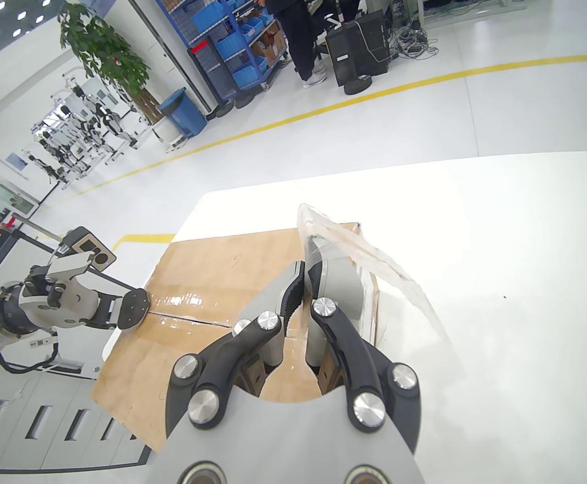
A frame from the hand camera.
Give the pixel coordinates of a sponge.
I can't tell, because I don't see any sponge.

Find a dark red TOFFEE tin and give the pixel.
I can't see the dark red TOFFEE tin here.

